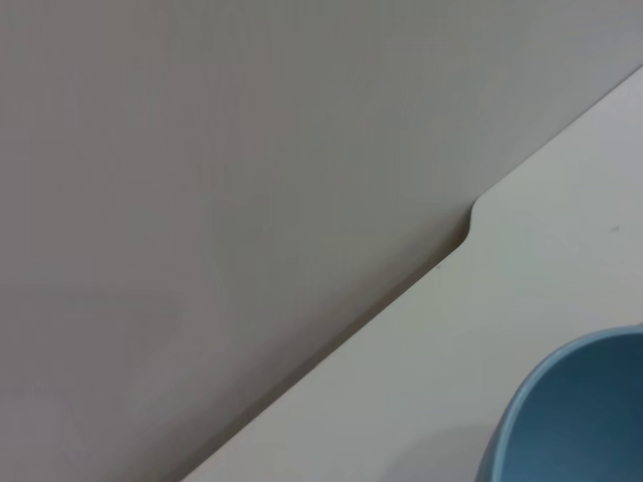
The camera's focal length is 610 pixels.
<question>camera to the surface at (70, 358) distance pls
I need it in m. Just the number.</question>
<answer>0.291</answer>
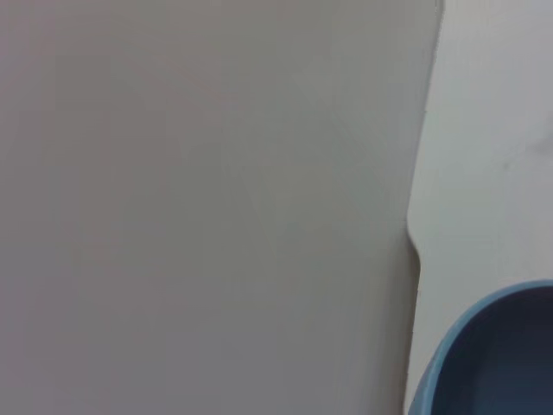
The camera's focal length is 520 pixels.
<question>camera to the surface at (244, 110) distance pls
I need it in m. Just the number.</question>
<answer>0.412</answer>
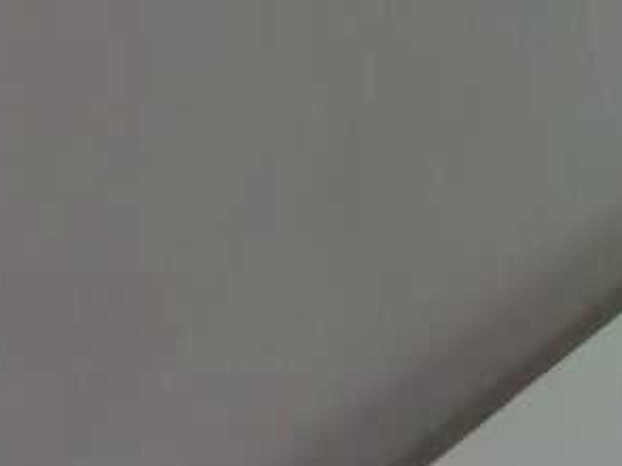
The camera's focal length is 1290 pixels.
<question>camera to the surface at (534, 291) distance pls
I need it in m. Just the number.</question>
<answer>0.431</answer>
